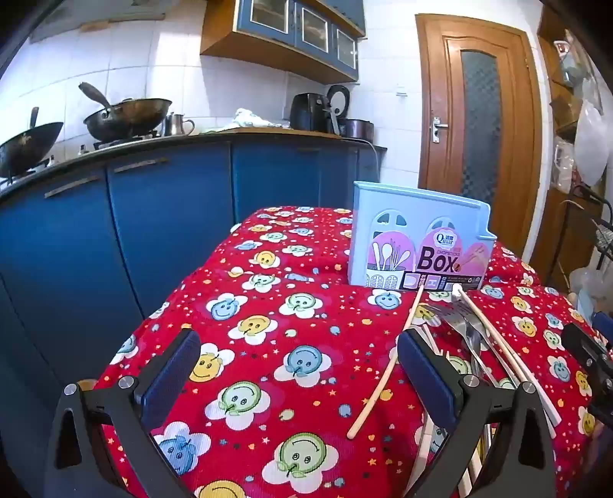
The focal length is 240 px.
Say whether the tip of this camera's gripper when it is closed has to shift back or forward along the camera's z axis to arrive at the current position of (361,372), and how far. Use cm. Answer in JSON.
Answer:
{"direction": "forward", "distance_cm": 2.4}

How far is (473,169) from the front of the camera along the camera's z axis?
1.119 m

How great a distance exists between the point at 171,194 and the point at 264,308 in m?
0.507

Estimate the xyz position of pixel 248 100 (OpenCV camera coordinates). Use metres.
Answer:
(-0.302, -0.929, 1.107)

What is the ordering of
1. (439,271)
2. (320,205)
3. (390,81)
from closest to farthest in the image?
(439,271) < (320,205) < (390,81)

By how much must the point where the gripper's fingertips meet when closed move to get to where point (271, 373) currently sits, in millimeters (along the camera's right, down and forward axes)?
(-21, 43, 23)

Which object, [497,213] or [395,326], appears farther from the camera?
[497,213]

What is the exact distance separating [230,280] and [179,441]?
18.8 cm

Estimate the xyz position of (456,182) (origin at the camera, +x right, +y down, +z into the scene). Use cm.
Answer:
(99.9, -51.4, 122.9)

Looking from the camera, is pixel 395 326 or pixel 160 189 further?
pixel 160 189

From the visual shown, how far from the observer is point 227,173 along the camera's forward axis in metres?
0.664

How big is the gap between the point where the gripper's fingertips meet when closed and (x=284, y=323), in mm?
71

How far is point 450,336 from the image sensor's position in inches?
6.82

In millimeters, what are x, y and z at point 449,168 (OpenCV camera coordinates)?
(957, -604, 1220)

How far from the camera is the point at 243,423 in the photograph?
0.377 ft

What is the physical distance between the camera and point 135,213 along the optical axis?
0.483m

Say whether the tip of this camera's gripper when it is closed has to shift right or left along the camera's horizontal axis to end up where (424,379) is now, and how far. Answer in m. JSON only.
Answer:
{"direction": "right", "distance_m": 0.049}

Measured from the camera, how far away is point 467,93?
916 mm

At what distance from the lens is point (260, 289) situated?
0.805 feet

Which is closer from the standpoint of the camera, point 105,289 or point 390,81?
point 105,289

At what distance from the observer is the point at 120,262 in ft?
1.580

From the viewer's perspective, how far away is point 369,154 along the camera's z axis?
1337 mm

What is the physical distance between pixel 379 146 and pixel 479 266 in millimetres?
1441

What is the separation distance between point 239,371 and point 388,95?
181.1 cm

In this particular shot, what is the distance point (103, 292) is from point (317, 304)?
0.582m

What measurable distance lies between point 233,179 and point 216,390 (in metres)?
0.673

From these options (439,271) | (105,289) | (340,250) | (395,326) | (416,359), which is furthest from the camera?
(105,289)
